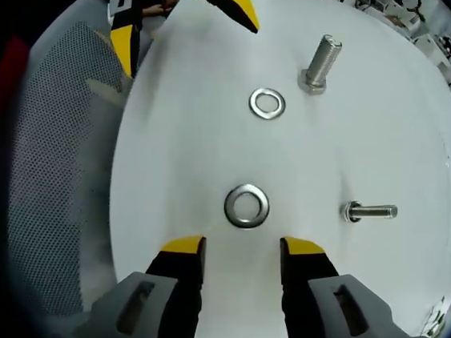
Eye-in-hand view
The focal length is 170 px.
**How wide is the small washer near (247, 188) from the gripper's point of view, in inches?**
1.4 in

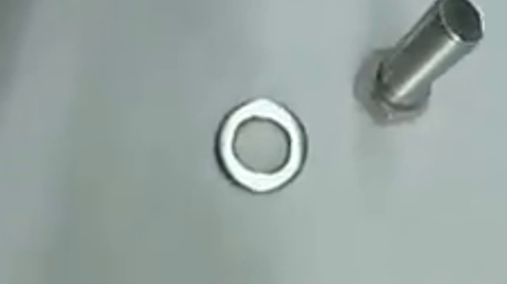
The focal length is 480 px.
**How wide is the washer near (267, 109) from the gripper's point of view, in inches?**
1.3 in

